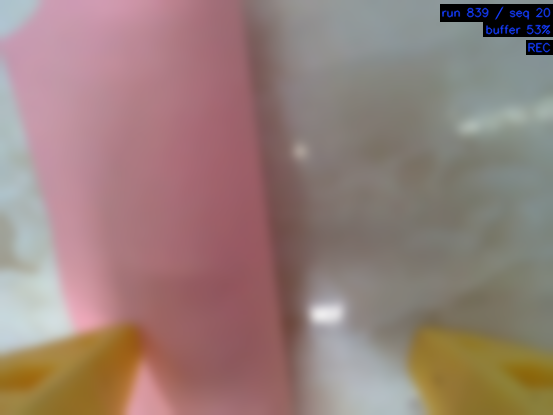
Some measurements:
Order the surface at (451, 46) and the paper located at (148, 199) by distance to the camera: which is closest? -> surface at (451, 46)
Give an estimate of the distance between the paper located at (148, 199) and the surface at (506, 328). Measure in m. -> 0.095
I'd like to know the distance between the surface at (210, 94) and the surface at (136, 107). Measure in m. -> 0.021
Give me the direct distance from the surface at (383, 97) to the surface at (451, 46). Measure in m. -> 0.016
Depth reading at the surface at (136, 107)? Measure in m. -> 0.087
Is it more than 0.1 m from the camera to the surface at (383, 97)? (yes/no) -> no
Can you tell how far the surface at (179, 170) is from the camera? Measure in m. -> 0.086
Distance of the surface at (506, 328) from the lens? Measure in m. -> 0.081
